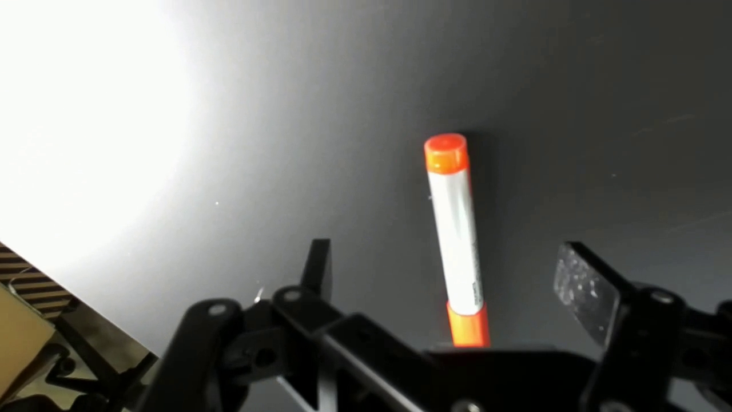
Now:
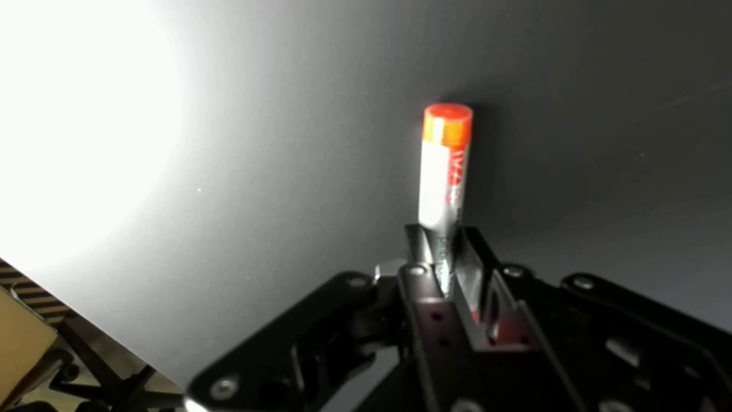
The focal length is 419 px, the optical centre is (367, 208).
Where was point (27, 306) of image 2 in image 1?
[25, 301]
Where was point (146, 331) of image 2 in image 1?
[162, 331]
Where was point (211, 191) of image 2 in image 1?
[229, 205]
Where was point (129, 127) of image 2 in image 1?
[156, 149]
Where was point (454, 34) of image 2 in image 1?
[453, 72]
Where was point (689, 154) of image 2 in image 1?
[661, 177]
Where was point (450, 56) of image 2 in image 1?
[449, 91]
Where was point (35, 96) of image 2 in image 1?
[71, 120]
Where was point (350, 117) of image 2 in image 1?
[358, 142]
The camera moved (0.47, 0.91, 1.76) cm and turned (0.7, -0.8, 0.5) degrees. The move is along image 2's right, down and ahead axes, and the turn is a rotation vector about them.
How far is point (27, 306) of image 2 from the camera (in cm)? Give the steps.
Match in image 1: (25, 301)
Lens distortion: small
Corrected for the turn = (25, 301) rotated by (-0.7, 0.8, -0.5) degrees = (35, 308)
Disparity in x = 35 − 27 = 8 px, too small to triangulate
Depth by eye ≈ 103.3 cm
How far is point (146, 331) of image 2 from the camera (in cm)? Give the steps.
Match in image 1: (162, 331)
Lens distortion: small
Corrected for the turn = (162, 331) rotated by (-0.7, 0.8, -0.5) degrees = (170, 337)
Disparity in x = 170 − 146 = 24 px
Pixels from centre = 170 − 367 = -197 px
Depth = (focal length × move right − pixels from centre × move ahead) / disparity = (419 × 0.47 − (-197) × 1.76) / 24 = (196.93 − (-346.72)) / 24 = 543.65 / 24 = 22.7 cm
